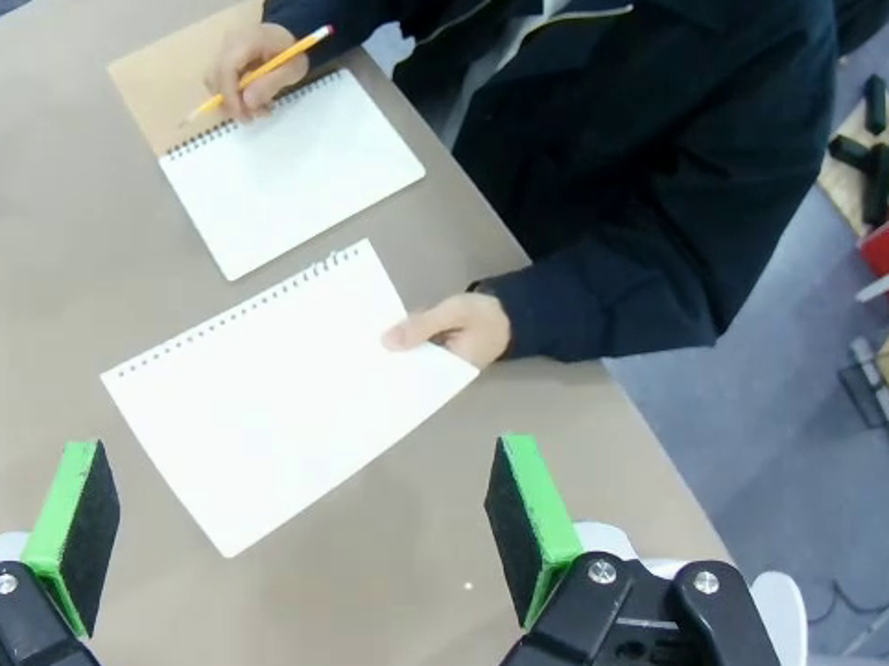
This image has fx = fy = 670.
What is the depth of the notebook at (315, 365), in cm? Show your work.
True span ≈ 24.7 cm
Edge pixels: (159, 471), (403, 306)
Apparent span = √((403 − 159)² + (471 − 306)²) = 295 px
Distance = focal length × true span ÷ apparent span = 670 × 24.7 ÷ 295 = 56.1 cm
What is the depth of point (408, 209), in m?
0.609
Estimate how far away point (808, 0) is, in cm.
37.9
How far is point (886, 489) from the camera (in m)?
1.468
